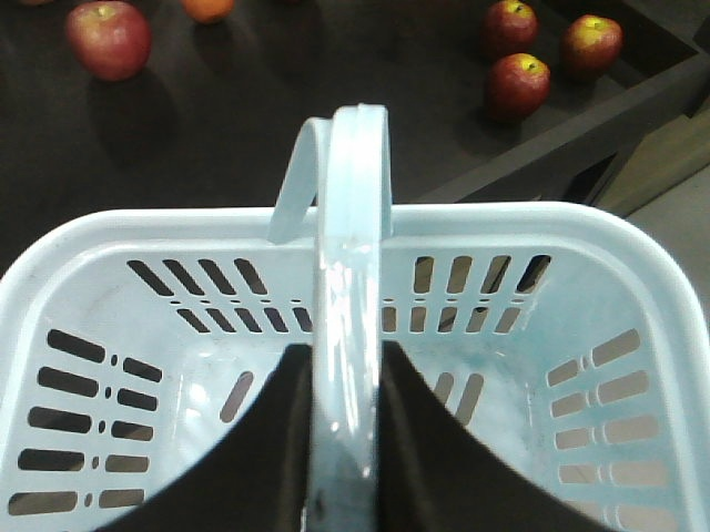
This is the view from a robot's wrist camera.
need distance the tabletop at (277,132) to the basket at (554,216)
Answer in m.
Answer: 0.488
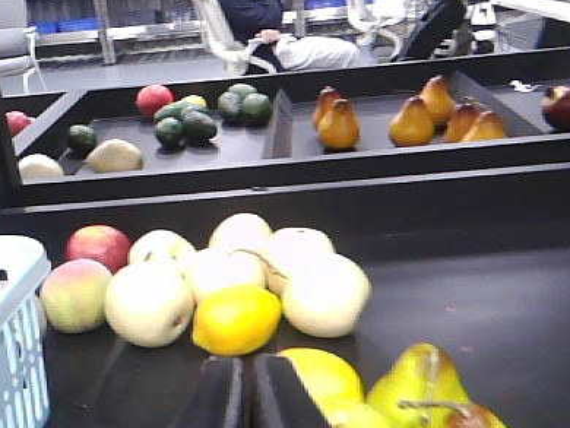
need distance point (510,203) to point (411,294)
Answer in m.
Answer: 0.230
